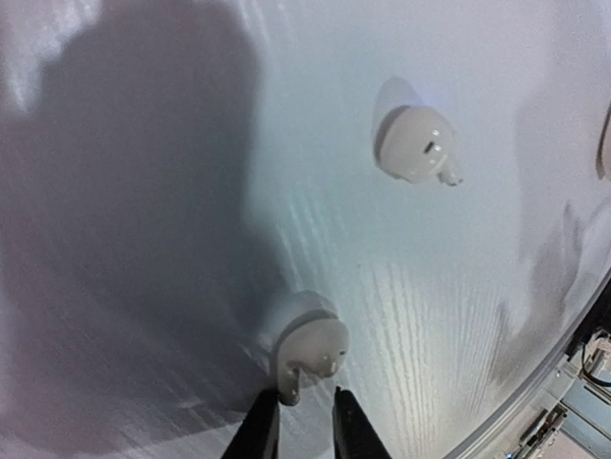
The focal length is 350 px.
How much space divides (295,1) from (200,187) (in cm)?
3.9

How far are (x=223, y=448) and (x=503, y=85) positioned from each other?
14.4 centimetres

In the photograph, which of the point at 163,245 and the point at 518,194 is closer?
the point at 163,245

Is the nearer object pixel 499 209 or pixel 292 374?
pixel 292 374

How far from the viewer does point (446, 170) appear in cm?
8.8

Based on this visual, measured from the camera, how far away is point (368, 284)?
9.2 centimetres

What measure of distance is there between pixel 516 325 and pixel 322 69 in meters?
0.185

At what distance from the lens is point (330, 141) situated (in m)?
0.070

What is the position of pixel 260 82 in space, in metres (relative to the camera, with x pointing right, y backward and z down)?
(-0.008, -0.059, -0.026)

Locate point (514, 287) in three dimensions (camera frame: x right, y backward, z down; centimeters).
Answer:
(10.2, -14.7, 2.9)

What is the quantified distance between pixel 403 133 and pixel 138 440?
10.7 centimetres

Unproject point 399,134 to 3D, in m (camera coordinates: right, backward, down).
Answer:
(0.022, -0.076, -0.022)

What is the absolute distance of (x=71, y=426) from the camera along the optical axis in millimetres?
66

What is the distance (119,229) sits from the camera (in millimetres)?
57

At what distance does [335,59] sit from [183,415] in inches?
3.72

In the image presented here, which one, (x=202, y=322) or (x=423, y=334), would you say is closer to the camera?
(x=202, y=322)

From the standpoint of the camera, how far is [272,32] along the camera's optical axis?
2.18 inches

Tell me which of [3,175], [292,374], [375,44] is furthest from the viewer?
[292,374]

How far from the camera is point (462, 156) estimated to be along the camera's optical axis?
9.1 centimetres

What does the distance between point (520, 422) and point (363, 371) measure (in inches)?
18.03

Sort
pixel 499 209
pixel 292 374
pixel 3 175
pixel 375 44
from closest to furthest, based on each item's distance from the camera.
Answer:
pixel 3 175, pixel 375 44, pixel 292 374, pixel 499 209

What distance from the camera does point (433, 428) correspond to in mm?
177

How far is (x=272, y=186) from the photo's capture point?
68 mm
